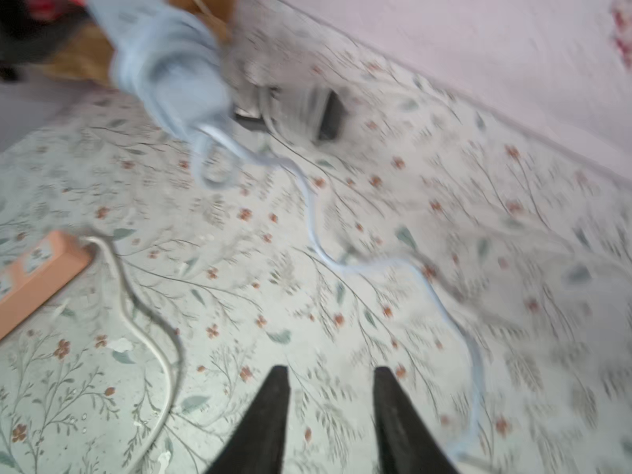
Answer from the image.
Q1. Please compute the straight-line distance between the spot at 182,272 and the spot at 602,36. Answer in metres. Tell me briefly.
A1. Just about 0.530 m.

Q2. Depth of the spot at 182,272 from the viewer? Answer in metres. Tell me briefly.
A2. It's 0.338 m away.

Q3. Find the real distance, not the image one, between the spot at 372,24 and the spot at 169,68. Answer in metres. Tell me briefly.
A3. Straight line: 0.396 m.

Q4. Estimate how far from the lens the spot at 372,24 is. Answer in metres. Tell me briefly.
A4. Maybe 0.437 m.

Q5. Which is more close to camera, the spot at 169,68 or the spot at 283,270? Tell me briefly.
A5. The spot at 169,68 is closer to the camera.

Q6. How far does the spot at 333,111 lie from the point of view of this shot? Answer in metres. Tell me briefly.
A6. It's roughly 0.318 m from the lens.

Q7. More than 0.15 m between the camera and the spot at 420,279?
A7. Yes.

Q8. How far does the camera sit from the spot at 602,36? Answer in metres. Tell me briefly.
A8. Around 0.259 m.

